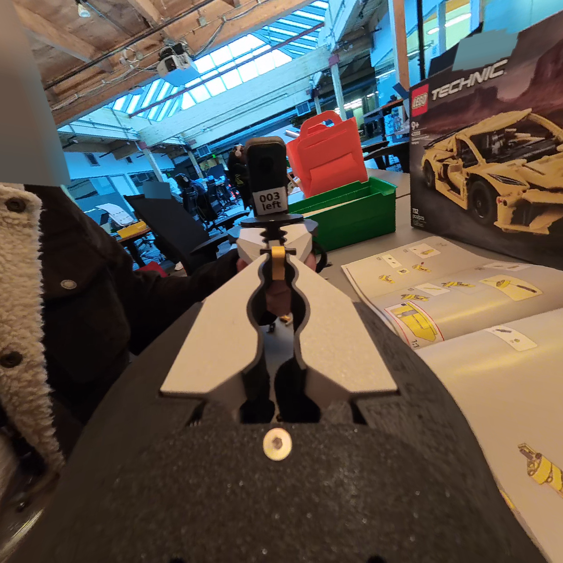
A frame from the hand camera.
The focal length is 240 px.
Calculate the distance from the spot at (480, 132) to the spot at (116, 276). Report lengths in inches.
22.5 in.
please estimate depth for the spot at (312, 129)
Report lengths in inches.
39.5 in.
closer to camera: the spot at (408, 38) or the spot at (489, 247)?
The spot at (489, 247).
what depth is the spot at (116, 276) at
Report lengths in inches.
14.5 in.
